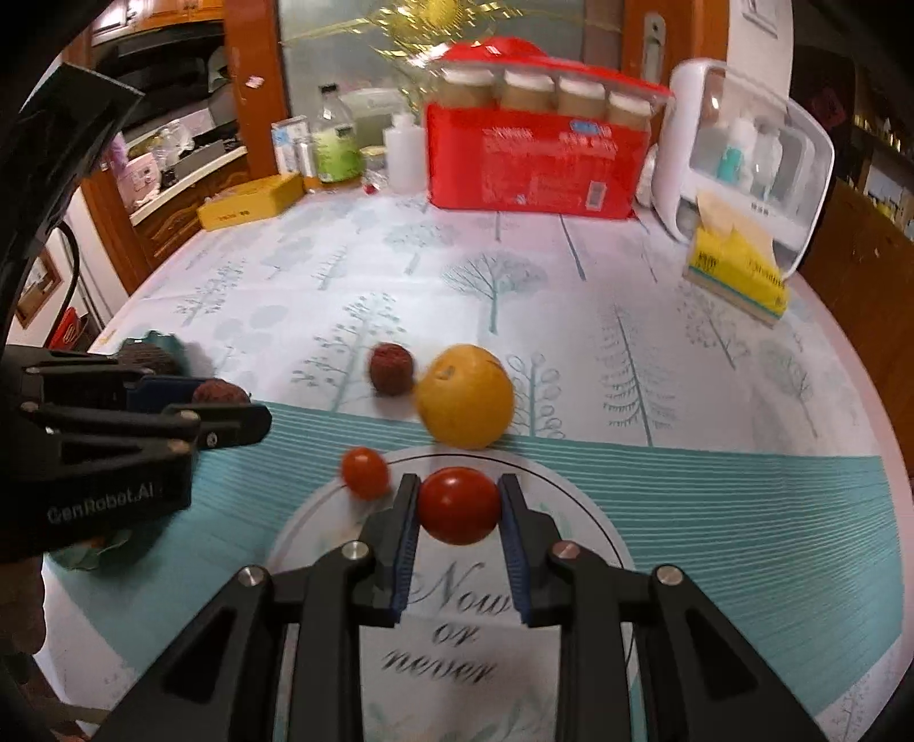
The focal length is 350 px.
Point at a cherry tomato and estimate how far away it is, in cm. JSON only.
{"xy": [363, 470], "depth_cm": 16.9}
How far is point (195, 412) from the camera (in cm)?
10.6
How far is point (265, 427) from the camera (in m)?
0.140
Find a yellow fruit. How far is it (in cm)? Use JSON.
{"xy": [464, 398], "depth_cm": 16.9}
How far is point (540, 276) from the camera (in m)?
0.314
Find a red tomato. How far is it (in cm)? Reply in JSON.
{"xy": [458, 500], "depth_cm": 10.2}
